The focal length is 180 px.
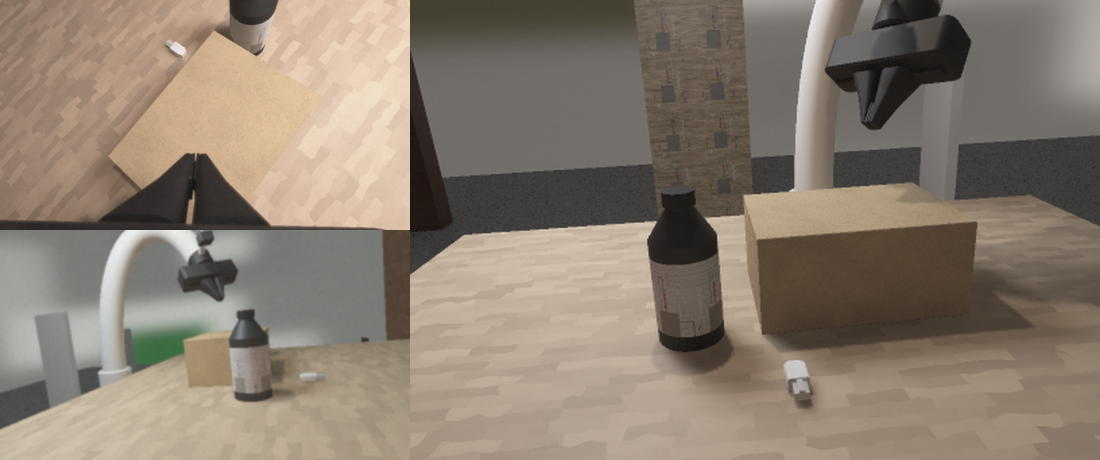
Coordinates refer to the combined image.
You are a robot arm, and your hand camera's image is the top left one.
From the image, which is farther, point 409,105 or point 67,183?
point 67,183

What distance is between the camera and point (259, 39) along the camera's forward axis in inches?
10.93

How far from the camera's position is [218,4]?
1.193ft

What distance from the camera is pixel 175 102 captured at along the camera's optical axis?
8.80 inches

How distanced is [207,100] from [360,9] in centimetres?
33.7

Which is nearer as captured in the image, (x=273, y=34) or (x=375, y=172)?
(x=375, y=172)

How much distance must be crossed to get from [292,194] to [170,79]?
0.276 m

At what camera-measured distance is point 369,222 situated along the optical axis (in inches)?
9.75

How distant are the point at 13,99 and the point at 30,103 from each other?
4.4cm

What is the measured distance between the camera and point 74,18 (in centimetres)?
40.6

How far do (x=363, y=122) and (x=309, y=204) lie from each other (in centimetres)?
15.1

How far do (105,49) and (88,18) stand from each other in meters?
0.095

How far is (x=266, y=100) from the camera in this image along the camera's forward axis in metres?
0.209

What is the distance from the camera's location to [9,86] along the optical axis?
15.29 inches

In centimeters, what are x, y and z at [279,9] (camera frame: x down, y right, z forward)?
(-19.7, 14.0, 34.2)

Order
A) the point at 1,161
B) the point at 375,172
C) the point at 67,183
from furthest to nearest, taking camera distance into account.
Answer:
the point at 1,161 → the point at 67,183 → the point at 375,172

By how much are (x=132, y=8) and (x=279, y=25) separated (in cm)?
30.0

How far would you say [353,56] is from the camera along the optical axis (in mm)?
303

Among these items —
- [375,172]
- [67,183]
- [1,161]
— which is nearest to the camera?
[375,172]

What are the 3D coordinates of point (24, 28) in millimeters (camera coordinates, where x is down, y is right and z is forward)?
(-195, -402, 420)

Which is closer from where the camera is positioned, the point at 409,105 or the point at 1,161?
the point at 409,105

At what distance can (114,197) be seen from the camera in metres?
0.305

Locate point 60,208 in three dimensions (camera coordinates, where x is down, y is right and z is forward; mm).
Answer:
(158, -245, 314)
